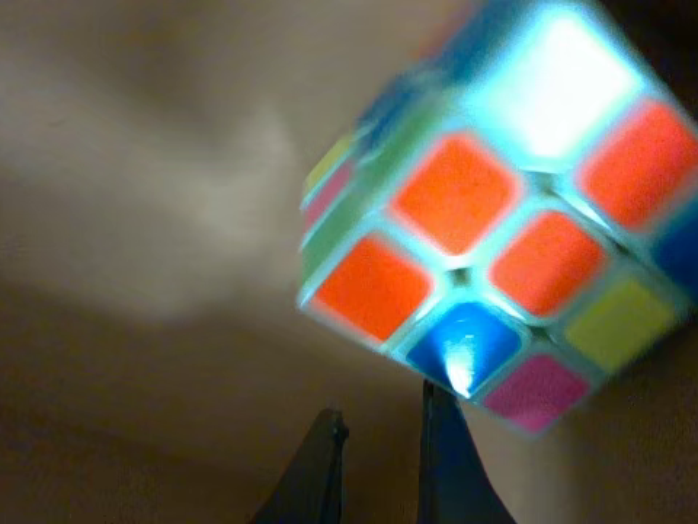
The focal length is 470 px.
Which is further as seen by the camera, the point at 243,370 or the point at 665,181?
the point at 243,370

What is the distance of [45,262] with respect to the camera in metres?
0.133

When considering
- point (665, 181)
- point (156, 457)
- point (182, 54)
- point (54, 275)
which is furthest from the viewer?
point (156, 457)

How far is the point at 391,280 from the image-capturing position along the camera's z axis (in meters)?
0.080

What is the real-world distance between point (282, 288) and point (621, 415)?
0.296 feet

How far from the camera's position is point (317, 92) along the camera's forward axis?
11.6cm

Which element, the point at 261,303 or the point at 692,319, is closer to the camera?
the point at 692,319

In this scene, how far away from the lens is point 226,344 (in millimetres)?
148

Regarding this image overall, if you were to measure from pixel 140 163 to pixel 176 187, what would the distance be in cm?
1.1

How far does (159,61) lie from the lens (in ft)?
0.367

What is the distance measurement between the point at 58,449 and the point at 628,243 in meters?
0.176

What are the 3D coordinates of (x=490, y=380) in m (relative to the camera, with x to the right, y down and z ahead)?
(0.027, 0.022, 0.090)

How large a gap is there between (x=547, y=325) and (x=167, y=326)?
11.0cm

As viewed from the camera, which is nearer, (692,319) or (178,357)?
(692,319)

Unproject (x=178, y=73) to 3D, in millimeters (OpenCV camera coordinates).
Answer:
(-41, -46, 113)

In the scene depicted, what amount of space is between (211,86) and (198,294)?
6.0 centimetres

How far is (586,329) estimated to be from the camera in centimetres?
8.4

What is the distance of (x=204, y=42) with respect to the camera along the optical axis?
110 mm

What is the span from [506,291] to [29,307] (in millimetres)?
136

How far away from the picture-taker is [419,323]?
0.275 feet

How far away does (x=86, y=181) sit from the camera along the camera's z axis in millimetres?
123

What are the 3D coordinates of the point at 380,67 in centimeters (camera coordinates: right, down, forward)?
(0.8, -4.7, 11.4)

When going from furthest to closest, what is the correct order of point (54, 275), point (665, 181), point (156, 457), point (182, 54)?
point (156, 457) > point (54, 275) > point (182, 54) > point (665, 181)
